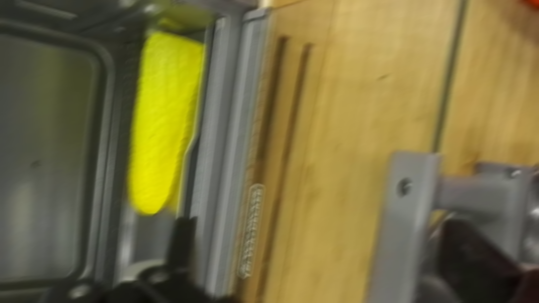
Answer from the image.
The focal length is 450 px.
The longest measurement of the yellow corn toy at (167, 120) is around 158 mm.
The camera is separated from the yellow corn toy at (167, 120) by 364 mm.
